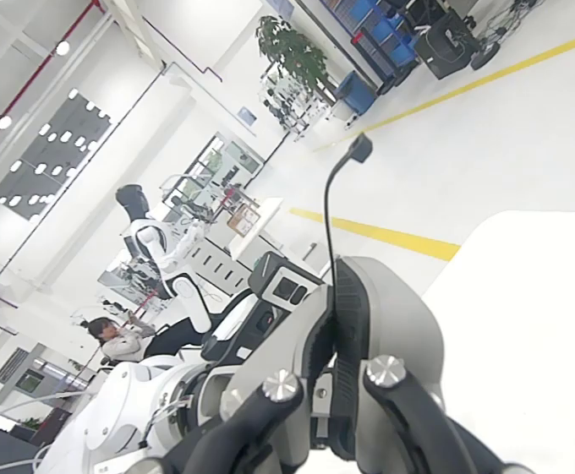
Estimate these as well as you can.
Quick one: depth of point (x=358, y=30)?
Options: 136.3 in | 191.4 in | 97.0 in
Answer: 191.4 in
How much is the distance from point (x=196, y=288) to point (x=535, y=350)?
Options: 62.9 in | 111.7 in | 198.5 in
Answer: 111.7 in
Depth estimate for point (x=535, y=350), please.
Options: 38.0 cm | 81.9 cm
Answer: 38.0 cm
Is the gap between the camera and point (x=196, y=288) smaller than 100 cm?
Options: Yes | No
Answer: No
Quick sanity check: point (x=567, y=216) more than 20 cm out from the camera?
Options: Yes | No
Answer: Yes
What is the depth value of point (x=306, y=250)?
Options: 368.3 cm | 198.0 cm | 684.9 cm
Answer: 368.3 cm
